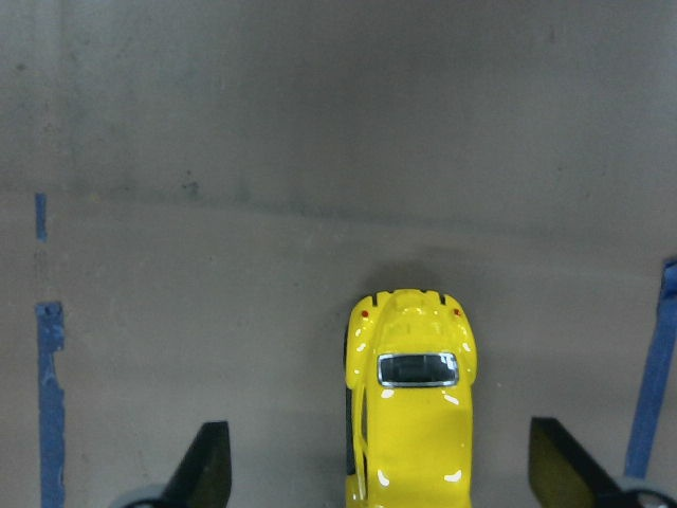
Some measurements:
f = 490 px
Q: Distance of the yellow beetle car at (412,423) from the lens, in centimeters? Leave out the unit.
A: 15.5
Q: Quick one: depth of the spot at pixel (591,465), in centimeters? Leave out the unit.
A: 11.7
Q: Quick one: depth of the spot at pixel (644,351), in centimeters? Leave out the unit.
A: 19.3
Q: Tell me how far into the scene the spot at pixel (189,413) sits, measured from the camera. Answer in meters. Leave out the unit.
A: 0.196
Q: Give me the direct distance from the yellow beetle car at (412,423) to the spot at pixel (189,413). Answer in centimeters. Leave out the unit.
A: 9.4
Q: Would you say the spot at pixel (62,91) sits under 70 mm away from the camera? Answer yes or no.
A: no
